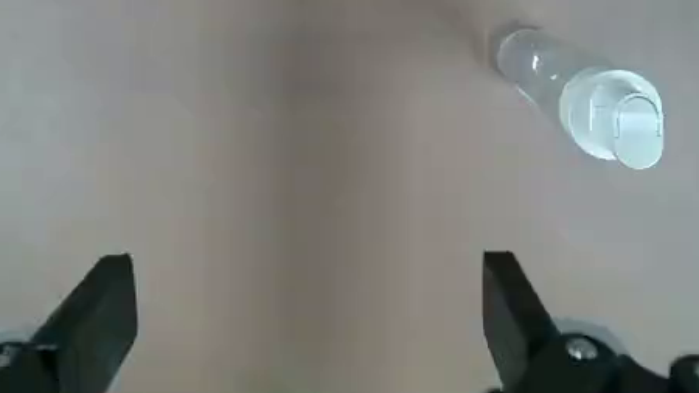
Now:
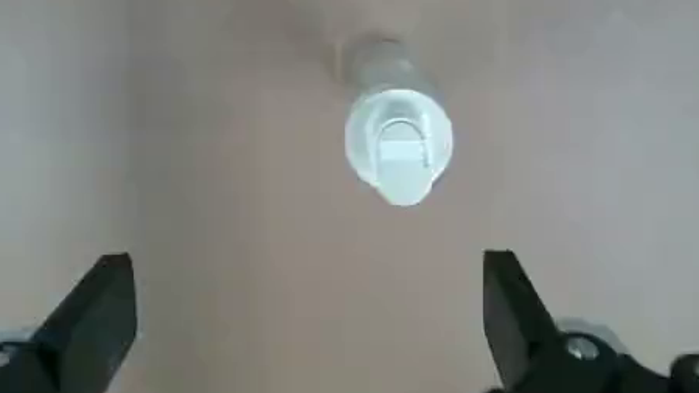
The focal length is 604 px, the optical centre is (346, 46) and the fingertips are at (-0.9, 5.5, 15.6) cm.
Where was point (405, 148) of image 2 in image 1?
[642, 120]
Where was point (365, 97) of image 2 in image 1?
[585, 76]
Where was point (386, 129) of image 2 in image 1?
[625, 103]
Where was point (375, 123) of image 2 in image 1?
[601, 99]
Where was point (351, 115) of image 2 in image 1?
[569, 92]
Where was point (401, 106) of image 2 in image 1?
[624, 85]
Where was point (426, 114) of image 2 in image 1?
[648, 91]
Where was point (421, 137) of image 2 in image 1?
[656, 110]
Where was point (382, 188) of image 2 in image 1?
[615, 156]
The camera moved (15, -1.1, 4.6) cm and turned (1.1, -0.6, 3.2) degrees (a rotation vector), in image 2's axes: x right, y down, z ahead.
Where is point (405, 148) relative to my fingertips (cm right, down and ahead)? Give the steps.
Same point in image 1: (642, 120)
Lens distortion: small
With the camera's turn undone = (642, 120) rotated by (-1.1, 0.6, -3.2) degrees = (655, 115)
Disparity in x = 655 - 405 = 250 px
Pixels from centre = 655 - 346 = 309 px
Depth = (focal length × move right - pixels from centre × move ahead) / disparity = (604 × 15 - 309 × 4.6) / 250 = (9060 - 1421.4) / 250 = 7638.6 / 250 = 30.6 cm
Right of the camera = (x - centre x) × depth / focal length = (405 - 346) × 30.6 / 604 = 3.0 cm
Down from the camera = (y - centre y) × depth / focal length = (148 - 46) × 30.6 / 604 = 5.2 cm
From the fingertips = (right, down, depth) - fingertips = (3.0, 5.2, 30.6) - (-0.9, 5.5, 15.6) = (3.9, -0.3, 15.0) cm
Would the fingertips close on that exact spot? no
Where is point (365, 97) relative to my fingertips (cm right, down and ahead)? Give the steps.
Same point in image 1: (585, 76)
Lens distortion: small
With the camera's turn undone = (585, 76) rotated by (-1.1, 0.6, -3.2) degrees = (594, 74)
Disparity in x = 594 - 365 = 229 px
Pixels from centre = 594 - 346 = 248 px
Depth = (focal length × move right - pixels from centre × move ahead) / disparity = (604 × 15 - 248 × 4.6) / 229 = (9060 - 1140.8) / 229 = 7919.2 / 229 = 34.6 cm
Right of the camera = (x - centre x) × depth / focal length = (365 - 346) × 34.6 / 604 = 1.1 cm
Down from the camera = (y - centre y) × depth / focal length = (97 - 46) × 34.6 / 604 = 2.9 cm
From the fingertips = (right, down, depth) - fingertips = (1.1, 2.9, 34.6) - (-0.9, 5.5, 15.6) = (2.0, -2.6, 19.0) cm
Would the fingertips close on that exact spot? no
